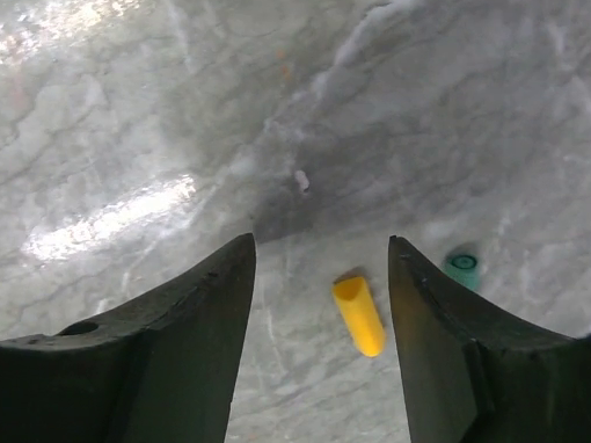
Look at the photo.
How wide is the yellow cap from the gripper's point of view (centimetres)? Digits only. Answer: 1.2
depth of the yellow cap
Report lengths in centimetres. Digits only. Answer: 16.3
